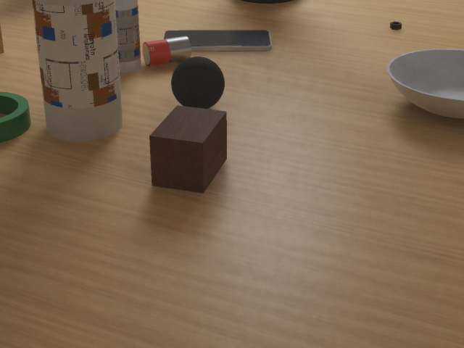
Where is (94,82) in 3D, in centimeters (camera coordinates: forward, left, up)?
(88.6, 15.0, 10.0)

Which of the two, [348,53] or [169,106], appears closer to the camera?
[169,106]

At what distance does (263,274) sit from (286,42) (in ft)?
1.982

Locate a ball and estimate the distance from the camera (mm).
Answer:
(198, 83), 949 mm

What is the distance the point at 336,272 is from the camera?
68.8cm

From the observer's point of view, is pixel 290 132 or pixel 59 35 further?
pixel 290 132

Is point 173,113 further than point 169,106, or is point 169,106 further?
point 169,106

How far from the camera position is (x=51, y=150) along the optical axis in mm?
892

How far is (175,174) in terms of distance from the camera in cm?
80.7

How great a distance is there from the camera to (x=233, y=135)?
0.926 meters

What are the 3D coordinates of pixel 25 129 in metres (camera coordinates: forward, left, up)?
(0.934, 0.237, 0.051)

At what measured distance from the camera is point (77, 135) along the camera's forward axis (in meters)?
0.909

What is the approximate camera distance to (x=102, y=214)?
772 millimetres

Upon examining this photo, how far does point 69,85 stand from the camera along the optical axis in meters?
0.882

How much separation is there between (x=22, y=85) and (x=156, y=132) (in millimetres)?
334

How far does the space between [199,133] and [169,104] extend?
0.704 ft

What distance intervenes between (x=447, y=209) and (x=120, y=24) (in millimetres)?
513

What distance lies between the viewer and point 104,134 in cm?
92.0

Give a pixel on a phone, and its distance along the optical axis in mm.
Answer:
(225,40), 1199 mm
